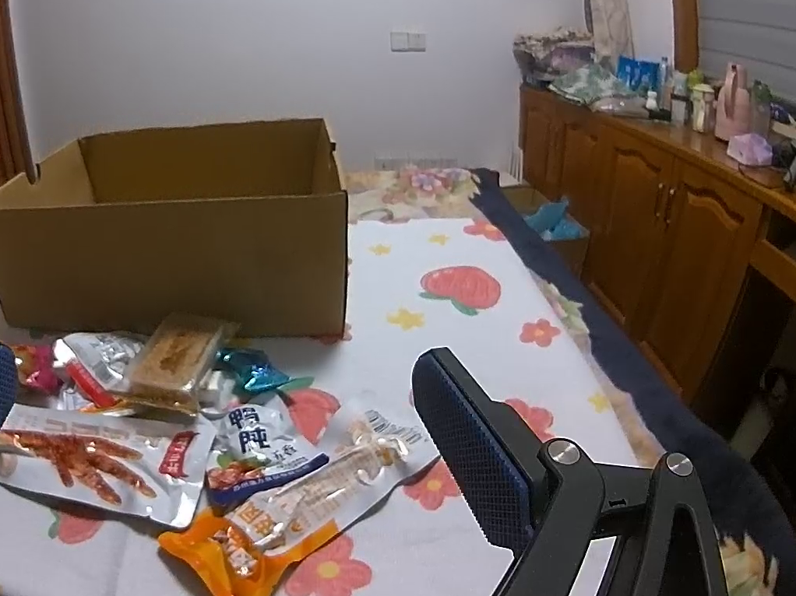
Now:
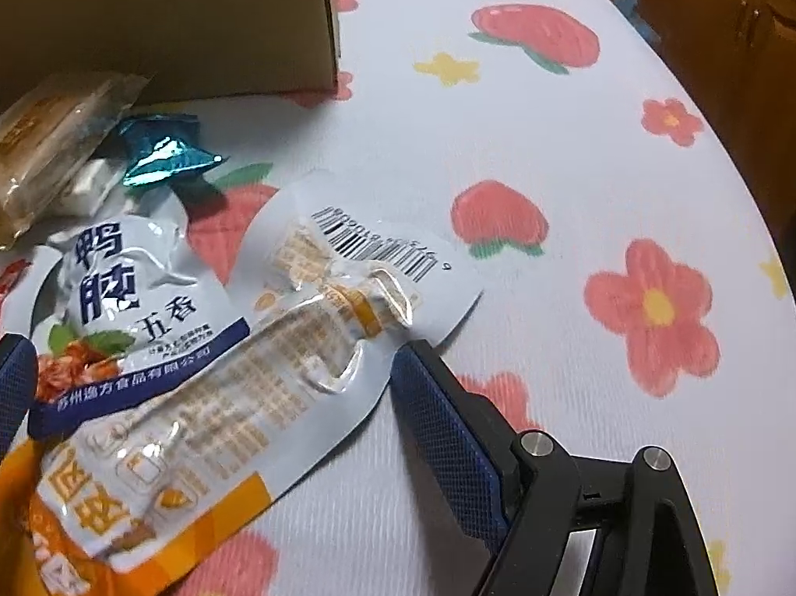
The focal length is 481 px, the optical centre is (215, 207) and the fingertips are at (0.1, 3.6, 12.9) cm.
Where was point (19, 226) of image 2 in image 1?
[197, 406]
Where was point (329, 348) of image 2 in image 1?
[370, 467]
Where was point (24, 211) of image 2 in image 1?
[196, 398]
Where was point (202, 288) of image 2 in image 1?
[297, 442]
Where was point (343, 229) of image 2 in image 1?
[378, 420]
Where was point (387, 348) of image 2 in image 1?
[394, 471]
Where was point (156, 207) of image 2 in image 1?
[267, 401]
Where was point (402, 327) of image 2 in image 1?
[402, 462]
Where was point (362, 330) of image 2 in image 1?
[384, 461]
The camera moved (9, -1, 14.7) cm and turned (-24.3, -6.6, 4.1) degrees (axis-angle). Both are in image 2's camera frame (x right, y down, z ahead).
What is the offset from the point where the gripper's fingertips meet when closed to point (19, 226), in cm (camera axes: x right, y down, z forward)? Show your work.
In image 1: (197, 406)
Lens distortion: small
With the camera's turn undone = (197, 406) rotated by (24.3, 6.6, -4.1) degrees = (259, 191)
Shift in x = 259 - 19 = 240 px
Pixels from centre = 259 - 215 = 44 px
Depth = (focal length × move right - pixels from centre × move ahead) / shift = (481 × 9 - 44 × 14.7) / 240 = (4329 - 646.8) / 240 = 3682.2 / 240 = 15.3 cm
Right of the camera ≈ -6.6 cm
Down from the camera ≈ 0.6 cm
Offset = (right, down, depth) - fingertips = (-6.6, 0.6, 15.3) - (0.1, 3.6, 12.9) = (-6.7, -3.0, 2.4) cm
If I closed now, would that point be between the fingertips? no
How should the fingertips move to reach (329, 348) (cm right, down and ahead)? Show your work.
In image 1: (370, 467)
Lens distortion: too large to triangulate
Depth by eye ≈ 11.0 cm
Right of the camera ≈ 2.8 cm
Down from the camera ≈ 3.4 cm
Offset = (right, down, depth) - fingertips = (2.8, 3.4, 11.0) - (0.1, 3.6, 12.9) = (2.7, -0.2, -1.9) cm
If I closed now, would that point be between the fingertips? maybe
